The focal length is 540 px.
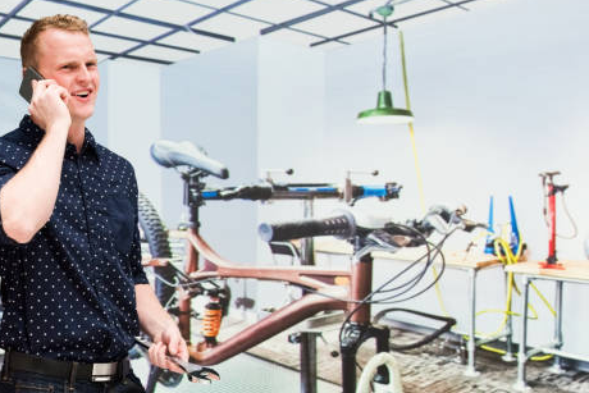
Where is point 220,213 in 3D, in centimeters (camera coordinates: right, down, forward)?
(-79, 18, 580)

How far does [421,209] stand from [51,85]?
425 cm

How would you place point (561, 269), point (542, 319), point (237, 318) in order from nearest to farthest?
point (561, 269), point (542, 319), point (237, 318)

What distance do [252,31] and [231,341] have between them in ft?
12.3

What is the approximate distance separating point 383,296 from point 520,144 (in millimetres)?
1827

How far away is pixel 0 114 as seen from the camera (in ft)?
20.8

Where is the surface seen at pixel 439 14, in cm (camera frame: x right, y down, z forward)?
(121, -152, 464)

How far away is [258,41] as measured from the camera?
5.26 metres

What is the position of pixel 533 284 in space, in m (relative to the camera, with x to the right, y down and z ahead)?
(1.83, 0.68, 4.22)

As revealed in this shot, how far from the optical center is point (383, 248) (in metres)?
1.65

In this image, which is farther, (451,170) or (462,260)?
(451,170)

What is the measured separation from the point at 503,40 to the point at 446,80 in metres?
0.56

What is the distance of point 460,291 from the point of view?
4706 millimetres

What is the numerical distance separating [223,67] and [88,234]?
15.6 feet

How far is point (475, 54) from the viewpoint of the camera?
4581 mm

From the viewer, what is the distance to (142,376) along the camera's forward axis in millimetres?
3395

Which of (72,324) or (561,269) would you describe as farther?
(561,269)

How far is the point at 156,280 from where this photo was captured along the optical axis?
2.96 m

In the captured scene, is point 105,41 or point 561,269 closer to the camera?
point 561,269

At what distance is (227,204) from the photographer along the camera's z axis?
579 cm

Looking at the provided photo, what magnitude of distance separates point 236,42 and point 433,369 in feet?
11.8

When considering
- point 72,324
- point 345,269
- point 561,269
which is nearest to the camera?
point 72,324

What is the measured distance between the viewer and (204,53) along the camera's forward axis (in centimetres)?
595
